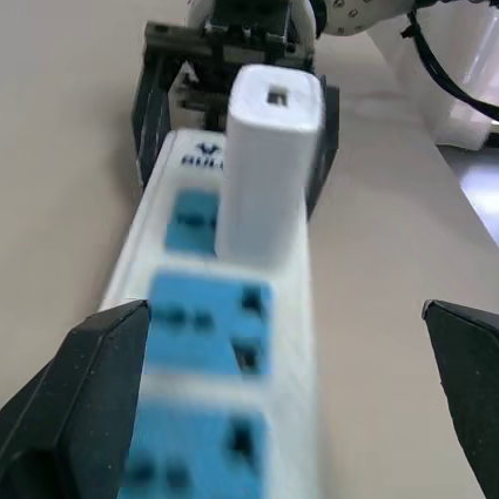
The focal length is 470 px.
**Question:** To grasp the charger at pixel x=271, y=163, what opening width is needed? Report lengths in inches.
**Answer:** 0.8 in

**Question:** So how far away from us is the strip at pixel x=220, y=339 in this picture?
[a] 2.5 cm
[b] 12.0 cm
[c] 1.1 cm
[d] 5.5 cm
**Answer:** b

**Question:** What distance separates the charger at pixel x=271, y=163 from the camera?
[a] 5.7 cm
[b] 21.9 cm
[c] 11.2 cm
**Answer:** c

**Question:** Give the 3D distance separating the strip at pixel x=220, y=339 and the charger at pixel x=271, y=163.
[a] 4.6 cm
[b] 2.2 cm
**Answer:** a

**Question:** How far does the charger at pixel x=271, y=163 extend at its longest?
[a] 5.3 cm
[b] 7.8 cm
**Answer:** a

